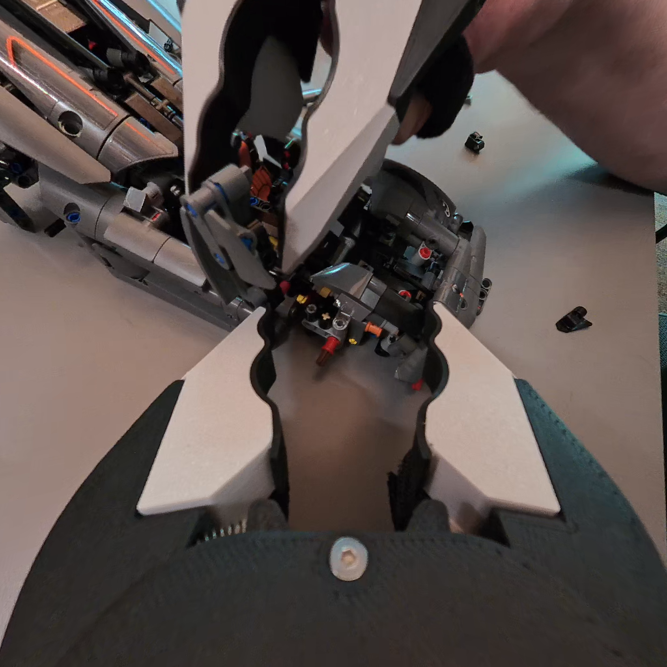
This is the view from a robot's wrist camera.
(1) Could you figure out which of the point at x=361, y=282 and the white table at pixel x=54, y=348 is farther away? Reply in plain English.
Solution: Seen from the camera, of the point at x=361, y=282 and the white table at pixel x=54, y=348 the further one is the white table at pixel x=54, y=348.
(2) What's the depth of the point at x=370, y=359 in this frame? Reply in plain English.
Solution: The distance between the camera and the point at x=370, y=359 comes out to 7.0 in.
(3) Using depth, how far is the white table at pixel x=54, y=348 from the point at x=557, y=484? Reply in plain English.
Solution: The estimated distance from the point at x=557, y=484 to the white table at pixel x=54, y=348 is 8.3 in.
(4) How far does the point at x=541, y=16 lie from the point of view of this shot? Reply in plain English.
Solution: The distance between the camera and the point at x=541, y=16 comes out to 5.6 in.
